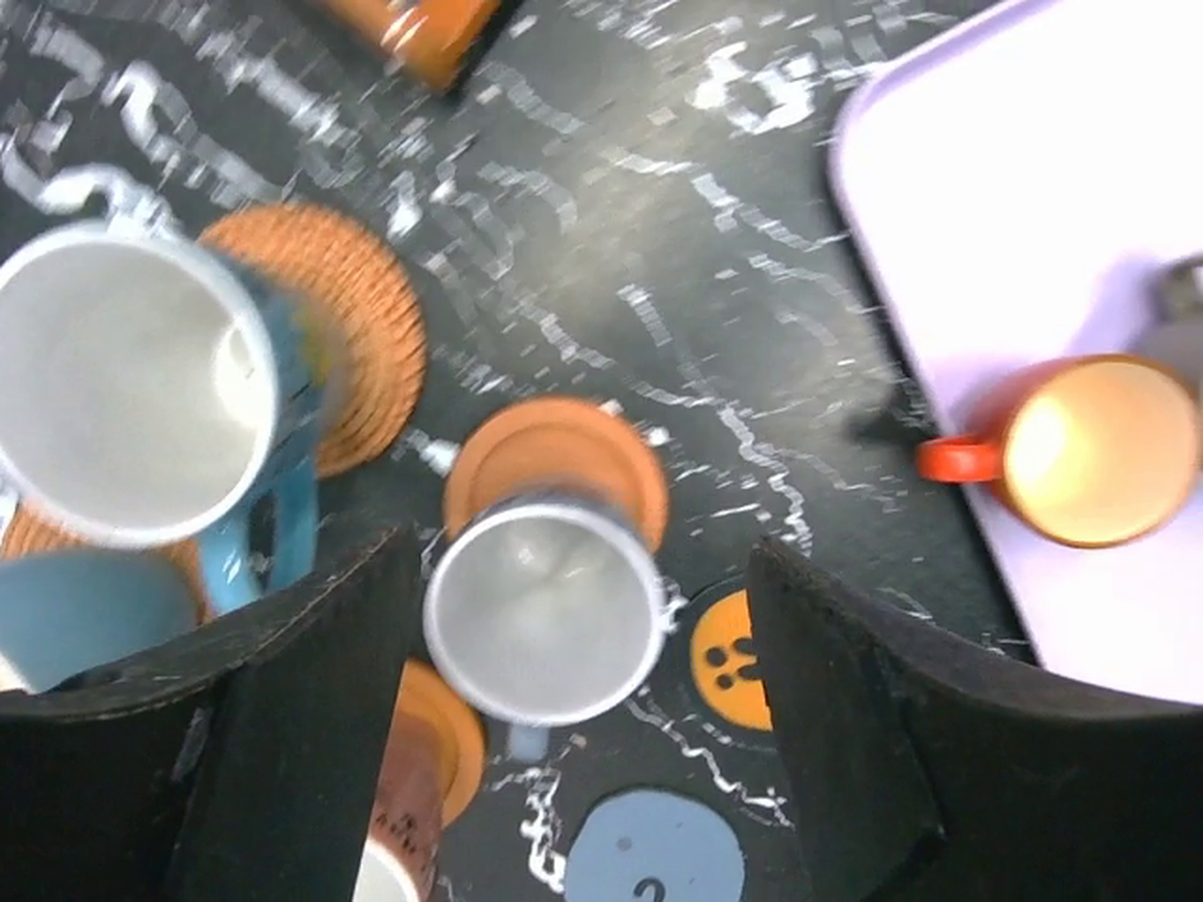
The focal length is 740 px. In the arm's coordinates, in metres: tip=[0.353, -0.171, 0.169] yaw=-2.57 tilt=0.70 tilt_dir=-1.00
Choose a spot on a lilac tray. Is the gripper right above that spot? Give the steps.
Lilac tray: at (1017, 164)
Spot straight below the gripper: (586, 442)
Error right in the image ≈ 0.162 m
Error up in the image ≈ 0.106 m
Image right, in the arm's axes = (cos(yaw), sin(yaw)) = (cos(-2.57), sin(-2.57)) = (-0.841, -0.541)
Image up, in the arm's axes = (-sin(yaw), cos(yaw)) = (0.541, -0.841)
Move = error right × image right + error up × image up = 0.162 × (-0.841, -0.541) + 0.106 × (0.541, -0.841) = (-0.079, -0.177) m
Goal = tip + move = (0.353, -0.171) + (-0.079, -0.177) = (0.274, -0.348) m
Distance to move = √((-0.079)² + (-0.177)²) = 0.194 m
Lined up (within 0.02 m)? 0.194 ≥ 0.02, so no
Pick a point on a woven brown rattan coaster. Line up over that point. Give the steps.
Woven brown rattan coaster: at (303, 245)
Spot straight below the gripper: (586, 442)
Error right in the image ≈ -0.109 m
Error up in the image ≈ 0.077 m
Image right, in the arm's axes = (cos(yaw), sin(yaw)) = (cos(-2.57), sin(-2.57)) = (-0.841, -0.541)
Image up, in the arm's axes = (-sin(yaw), cos(yaw)) = (0.541, -0.841)
Move = error right × image right + error up × image up = -0.109 × (-0.841, -0.541) + 0.077 × (0.541, -0.841) = (0.133, -0.006) m
Goal = tip + move = (0.353, -0.171) + (0.133, -0.006) = (0.486, -0.177) m
Distance to move = √(0.133² + (-0.006)²) = 0.133 m
Already lined up (within 0.02 m)? 0.133 ≥ 0.02, so no
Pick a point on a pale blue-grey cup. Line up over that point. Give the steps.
Pale blue-grey cup: at (81, 609)
Spot straight below the gripper: (586, 442)
Error right in the image ≈ -0.165 m
Error up in the image ≈ -0.045 m
Image right, in the arm's axes = (cos(yaw), sin(yaw)) = (cos(-2.57), sin(-2.57)) = (-0.841, -0.541)
Image up, in the arm's axes = (-sin(yaw), cos(yaw)) = (0.541, -0.841)
Move = error right × image right + error up × image up = -0.165 × (-0.841, -0.541) + (-0.045) × (0.541, -0.841) = (0.114, 0.127) m
Goal = tip + move = (0.353, -0.171) + (0.114, 0.127) = (0.467, -0.044) m
Distance to move = √(0.114² + 0.127²) = 0.171 m
Already lined up (within 0.02 m)? 0.171 ≥ 0.02, so no
